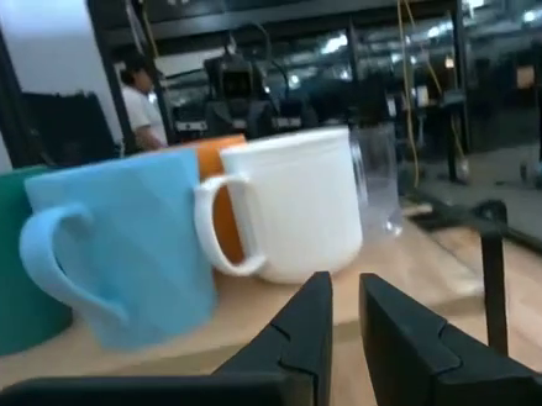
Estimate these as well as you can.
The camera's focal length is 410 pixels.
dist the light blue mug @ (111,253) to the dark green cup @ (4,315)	9.5cm
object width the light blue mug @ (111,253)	7.9cm
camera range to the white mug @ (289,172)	23.0cm
